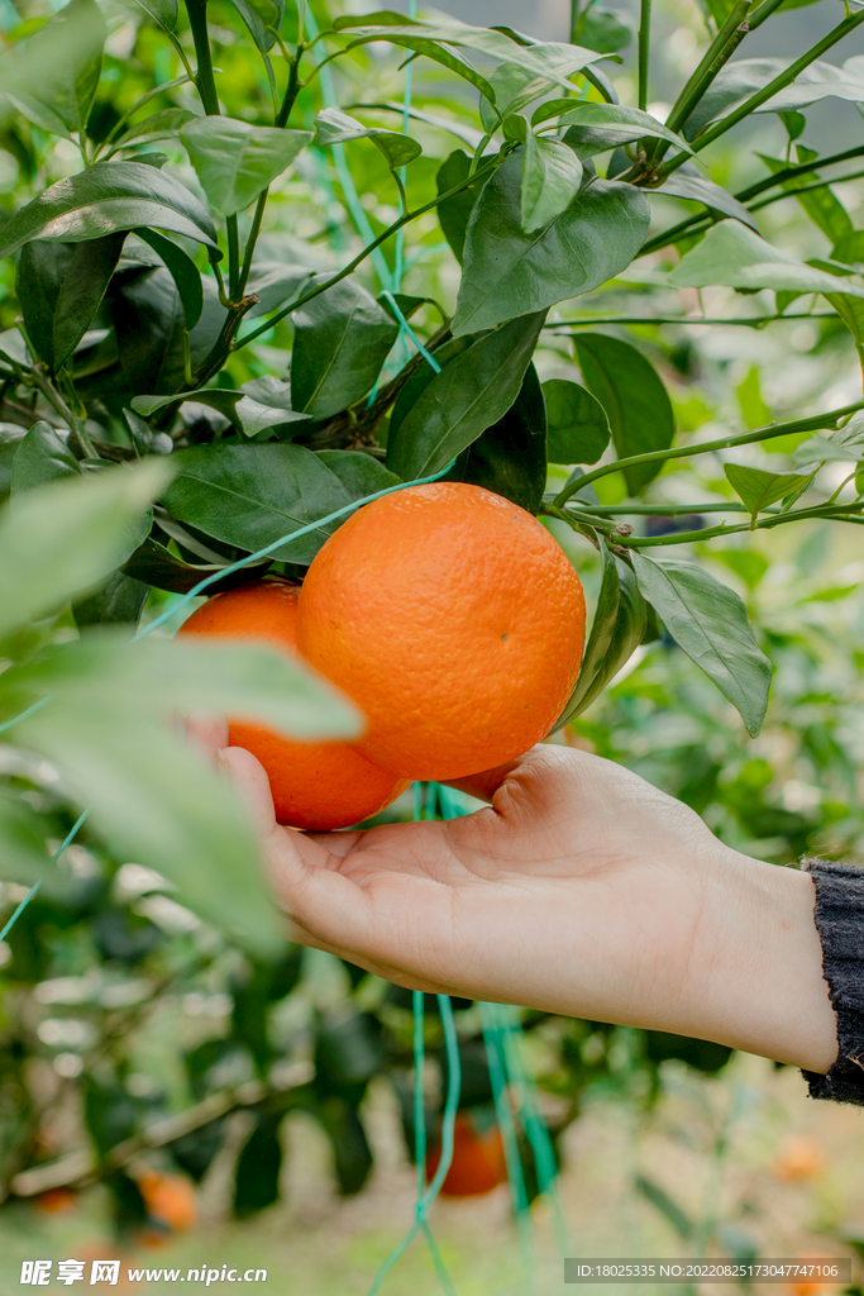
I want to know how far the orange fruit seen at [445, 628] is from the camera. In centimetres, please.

31.0

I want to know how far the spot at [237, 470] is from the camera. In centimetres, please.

33.6

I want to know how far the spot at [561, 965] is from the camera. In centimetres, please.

40.1

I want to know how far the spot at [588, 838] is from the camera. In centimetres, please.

44.6

